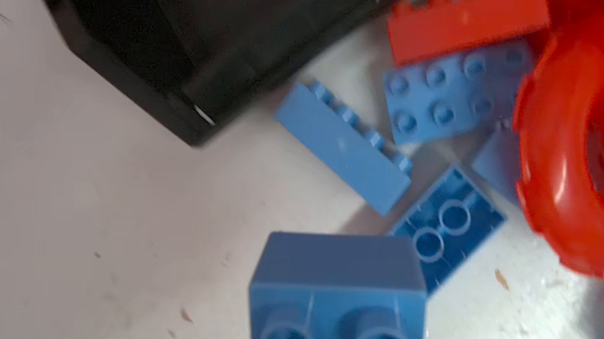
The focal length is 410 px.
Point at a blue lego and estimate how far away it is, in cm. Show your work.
Position in the image: (452, 93)
Endpoints: (452, 55), (470, 130)
Size in the image = sqrt((470 - 452)^2 + (130 - 55)^2) = 77 px
Physical size: about 3.2 cm
Distance = focal length * physical size / size in the image = 410 * 3.2 / 77 = 17.0 cm
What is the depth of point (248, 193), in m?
0.22
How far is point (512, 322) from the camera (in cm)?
19.3
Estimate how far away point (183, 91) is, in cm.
17.7
